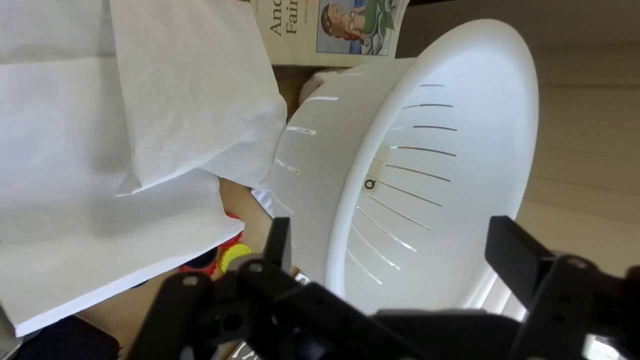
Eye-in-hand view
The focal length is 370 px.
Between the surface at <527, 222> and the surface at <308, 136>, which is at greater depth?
the surface at <527, 222>

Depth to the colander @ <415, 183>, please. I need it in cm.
around 39.5 centimeters

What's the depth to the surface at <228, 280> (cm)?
around 11.4 centimeters

